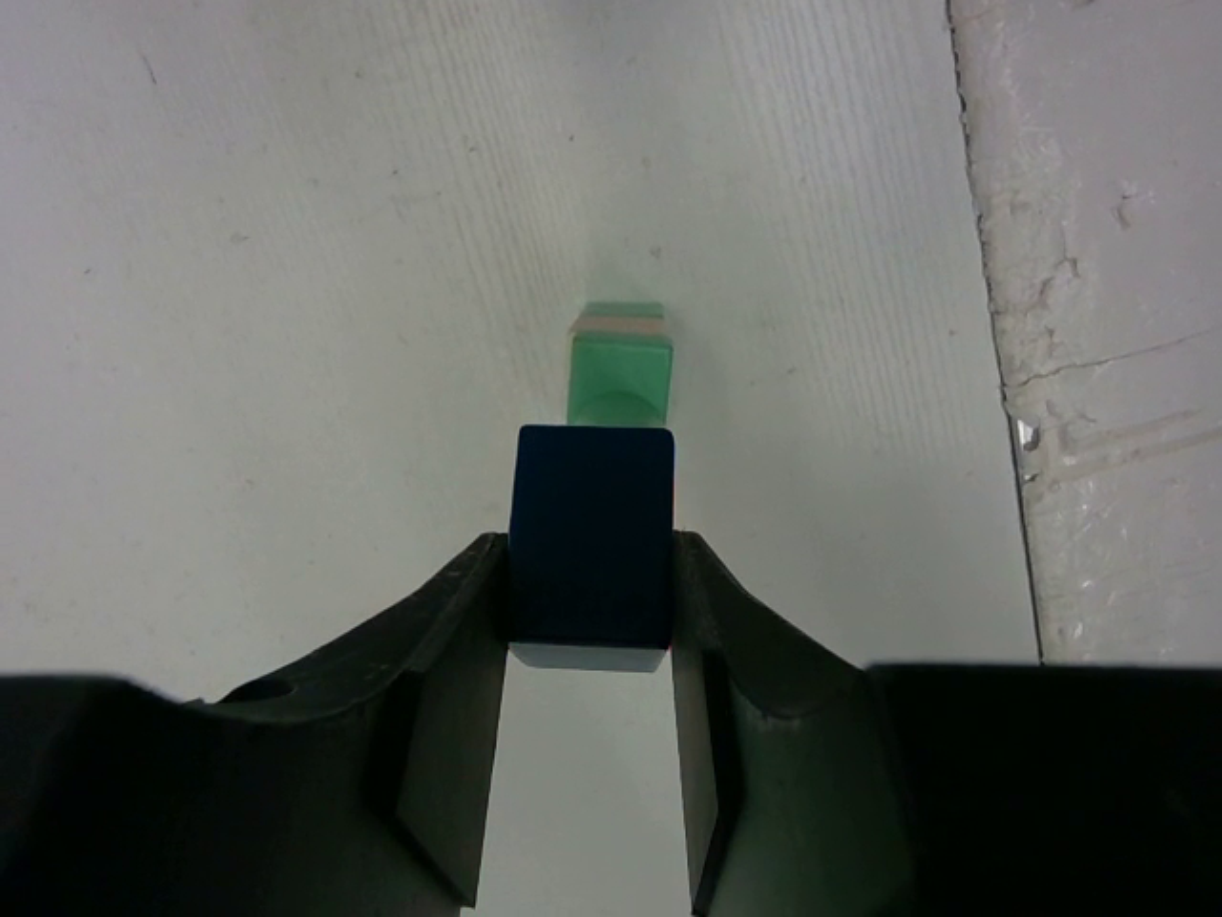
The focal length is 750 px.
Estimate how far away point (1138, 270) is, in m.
0.261
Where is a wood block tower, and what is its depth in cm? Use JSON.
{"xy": [621, 373], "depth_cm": 21.5}
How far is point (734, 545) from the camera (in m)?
0.312
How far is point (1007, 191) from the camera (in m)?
0.258
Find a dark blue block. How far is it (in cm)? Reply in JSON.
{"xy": [594, 526], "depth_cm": 13.9}
